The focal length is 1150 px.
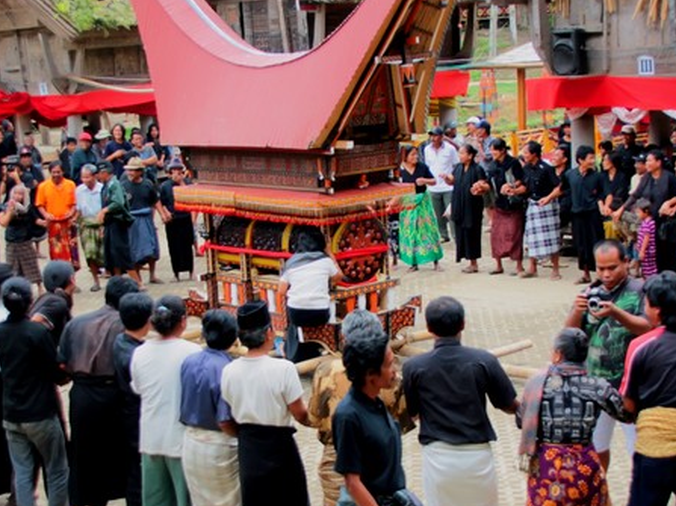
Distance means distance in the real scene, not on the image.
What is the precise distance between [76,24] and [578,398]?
605 inches

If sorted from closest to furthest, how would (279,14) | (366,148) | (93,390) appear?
(93,390) < (366,148) < (279,14)

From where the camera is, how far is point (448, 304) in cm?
498

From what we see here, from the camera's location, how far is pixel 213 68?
988cm

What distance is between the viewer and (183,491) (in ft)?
19.8

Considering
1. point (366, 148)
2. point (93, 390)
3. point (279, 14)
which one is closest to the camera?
point (93, 390)

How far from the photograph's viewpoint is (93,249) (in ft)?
42.2

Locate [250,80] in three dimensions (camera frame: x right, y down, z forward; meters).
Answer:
(-0.73, -1.43, 9.49)

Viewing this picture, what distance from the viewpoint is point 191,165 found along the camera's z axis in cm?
1027

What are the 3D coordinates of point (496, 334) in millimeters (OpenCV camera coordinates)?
(1422, 729, 10313)

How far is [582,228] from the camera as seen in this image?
12.3 metres

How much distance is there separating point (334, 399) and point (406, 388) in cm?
35

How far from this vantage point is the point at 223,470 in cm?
568

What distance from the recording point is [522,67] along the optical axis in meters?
19.9

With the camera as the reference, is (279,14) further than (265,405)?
Yes

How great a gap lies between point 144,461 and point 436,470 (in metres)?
1.73

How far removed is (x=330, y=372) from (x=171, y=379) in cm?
98

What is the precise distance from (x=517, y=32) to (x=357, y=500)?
33.4 meters

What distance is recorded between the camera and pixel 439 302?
5016mm

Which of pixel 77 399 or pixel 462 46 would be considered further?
pixel 462 46

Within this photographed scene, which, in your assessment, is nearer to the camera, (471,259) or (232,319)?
(232,319)

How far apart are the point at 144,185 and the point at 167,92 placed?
2579mm

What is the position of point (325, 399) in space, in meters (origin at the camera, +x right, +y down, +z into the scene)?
(-0.05, 0.66, 5.25)
